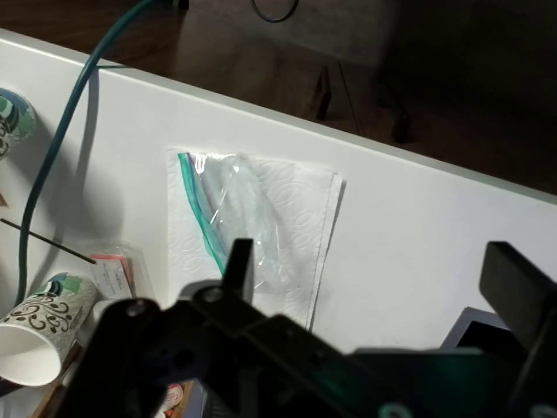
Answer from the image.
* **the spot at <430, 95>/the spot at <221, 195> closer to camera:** The spot at <221, 195>.
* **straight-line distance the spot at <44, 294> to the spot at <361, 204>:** 37.4 cm.
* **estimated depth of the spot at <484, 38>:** 115.0 cm.
